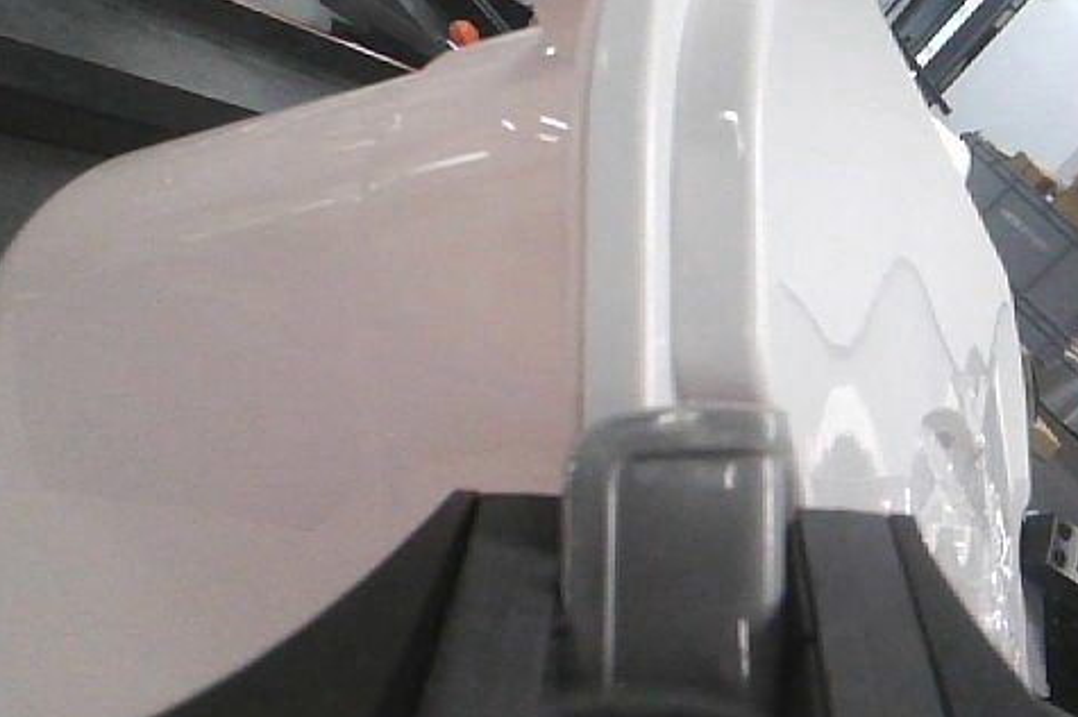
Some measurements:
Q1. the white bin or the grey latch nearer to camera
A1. The grey latch

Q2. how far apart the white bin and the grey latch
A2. 3.0 in

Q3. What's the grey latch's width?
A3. 0.7 in

